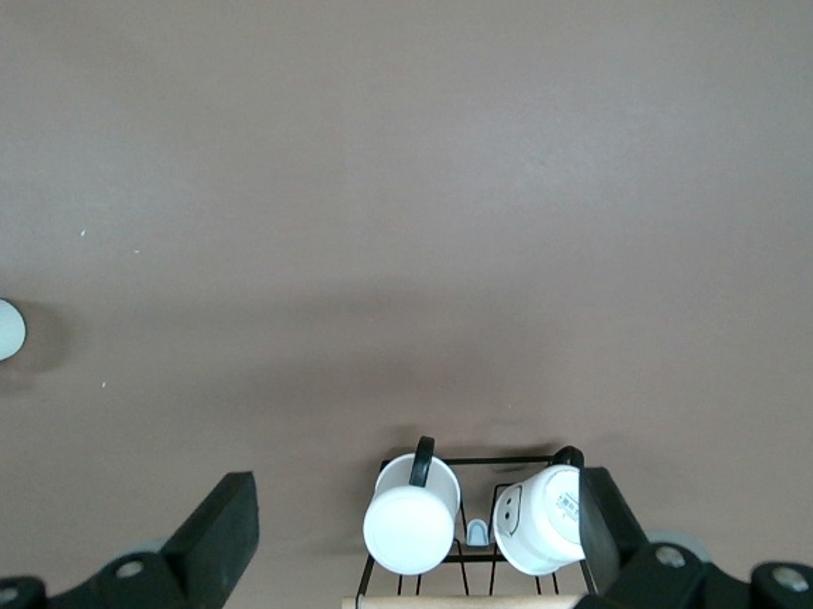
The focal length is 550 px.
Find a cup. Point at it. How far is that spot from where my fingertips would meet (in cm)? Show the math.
Where the fingertips would meet: pixel (419, 478), depth ~ 16.4 cm
Cup: pixel (410, 520), depth ~ 52.2 cm
Ahead = object depth - fingertip depth = 52.2 - 16.4 = 35.8 cm
Right of the fingertips ~ -3.3 cm
Down from the fingertips ~ 17.2 cm
Total distance = sqrt(ahead**2 + right**2 + down**2) = sqrt(35.8**2 + (-3.3)**2 + 17.2**2) = 39.9 cm
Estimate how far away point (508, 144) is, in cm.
61.2
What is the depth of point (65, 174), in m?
0.630
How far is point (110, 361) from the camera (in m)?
0.661
